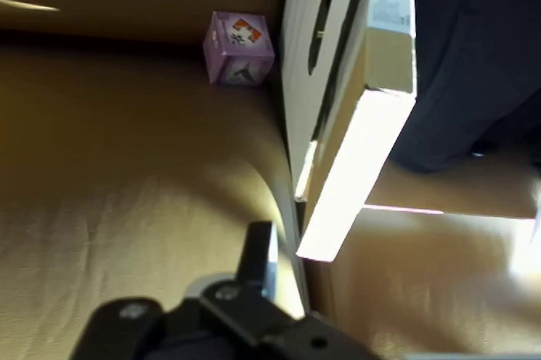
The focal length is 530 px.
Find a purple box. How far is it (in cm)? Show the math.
Location: (237, 43)
Opposite edges: (236, 84), (241, 13)
Size in the image = √((241 − 236)² + (84 − 13)²) = 71 px
Real size ≈ 8.0 cm
Depth = focal length × real size / size in the image = 530 × 8.0 / 71 = 59.7 cm
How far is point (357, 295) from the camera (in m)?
0.476
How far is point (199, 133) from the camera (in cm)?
55.4
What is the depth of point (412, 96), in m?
0.267
